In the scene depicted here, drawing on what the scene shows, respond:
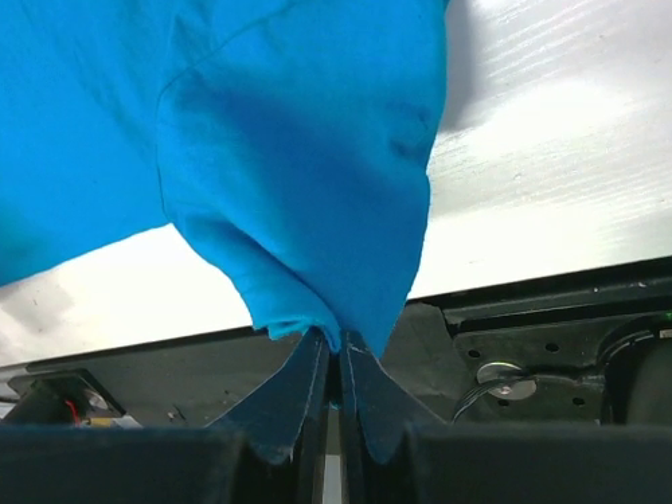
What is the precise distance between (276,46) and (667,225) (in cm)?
16.1

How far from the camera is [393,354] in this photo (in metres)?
0.31

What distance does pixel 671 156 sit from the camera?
0.581ft

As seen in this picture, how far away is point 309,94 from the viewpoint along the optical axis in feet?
0.68

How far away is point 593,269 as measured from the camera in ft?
0.72

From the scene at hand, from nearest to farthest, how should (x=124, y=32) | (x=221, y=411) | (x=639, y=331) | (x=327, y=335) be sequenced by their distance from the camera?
1. (x=327, y=335)
2. (x=639, y=331)
3. (x=124, y=32)
4. (x=221, y=411)

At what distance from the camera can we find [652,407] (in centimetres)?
18.1

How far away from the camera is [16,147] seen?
330 millimetres

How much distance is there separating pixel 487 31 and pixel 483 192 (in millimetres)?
64

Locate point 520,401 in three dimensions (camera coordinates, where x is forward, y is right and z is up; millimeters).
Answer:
(266, 95, -76)

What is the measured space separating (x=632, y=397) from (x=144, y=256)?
11.50 inches

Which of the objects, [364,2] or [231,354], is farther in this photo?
[231,354]

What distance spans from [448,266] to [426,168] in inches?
2.39

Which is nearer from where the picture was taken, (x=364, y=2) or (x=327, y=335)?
(x=327, y=335)

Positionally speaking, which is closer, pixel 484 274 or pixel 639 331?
pixel 639 331

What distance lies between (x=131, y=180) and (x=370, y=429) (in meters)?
0.26

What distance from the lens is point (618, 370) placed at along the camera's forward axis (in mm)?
208

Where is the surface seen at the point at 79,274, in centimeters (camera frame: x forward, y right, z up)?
(40.9, -19.8, -1.8)

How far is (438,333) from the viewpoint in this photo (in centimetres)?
28.1

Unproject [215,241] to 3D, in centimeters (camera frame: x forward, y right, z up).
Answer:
(21.8, -4.9, 0.4)

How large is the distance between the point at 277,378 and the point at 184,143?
15.3 cm

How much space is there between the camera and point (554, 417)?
26.4 centimetres

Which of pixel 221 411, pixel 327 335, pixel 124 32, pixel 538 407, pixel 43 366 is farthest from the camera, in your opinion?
pixel 43 366
